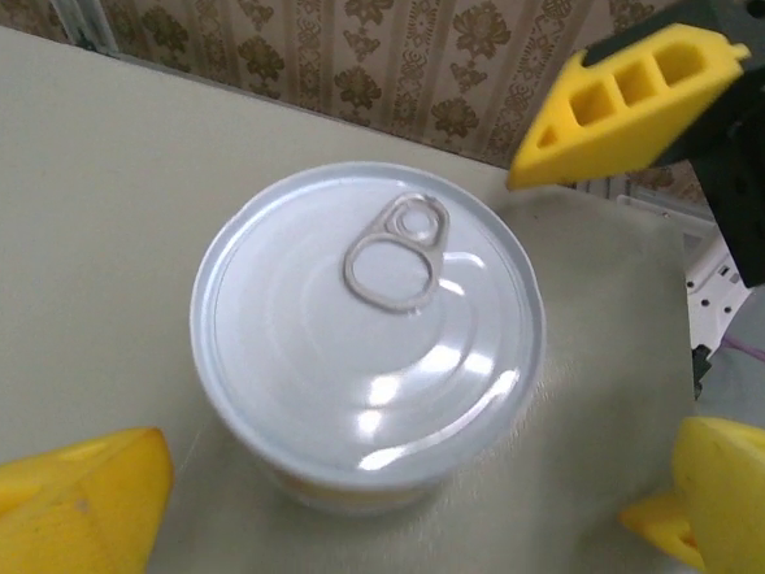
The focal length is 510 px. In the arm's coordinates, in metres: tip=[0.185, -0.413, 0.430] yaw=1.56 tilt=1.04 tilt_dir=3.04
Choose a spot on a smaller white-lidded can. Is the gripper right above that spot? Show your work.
Smaller white-lidded can: pixel (368, 313)
Where the gripper would land: (419, 449)
Offset right in the picture ≈ -0.010 m
Offset up in the picture ≈ 0.028 m
Picture right, in the arm's axes = (cos(yaw), sin(yaw)) = (cos(1.56), sin(1.56)) = (0.011, 1.000)
Picture up, in the arm's axes = (-sin(yaw), cos(yaw)) = (-1.000, 0.011)
Move = offset right × picture right + offset up × picture up = -0.010 × (0.011, 1.000) + 0.028 × (-1.000, 0.011) = (-0.028, -0.010) m
New position = tip + move = (0.185, -0.413) + (-0.028, -0.010) = (0.157, -0.423) m
Length of the move = √((-0.028)² + (-0.010)²) = 0.030 m
Lined up (within 0.02 m)? 0.030 ≥ 0.02, so no
